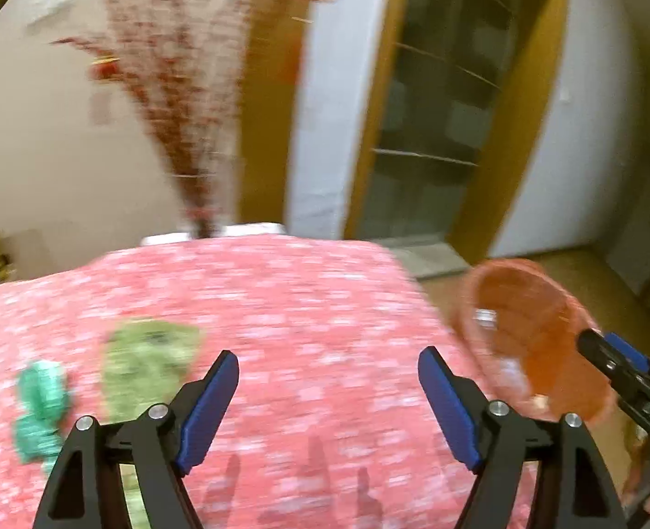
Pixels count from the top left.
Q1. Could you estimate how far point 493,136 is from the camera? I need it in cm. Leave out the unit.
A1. 125

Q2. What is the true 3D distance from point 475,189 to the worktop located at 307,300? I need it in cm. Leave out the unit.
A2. 155

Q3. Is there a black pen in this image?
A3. no

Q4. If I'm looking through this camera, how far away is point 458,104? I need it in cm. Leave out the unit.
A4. 115

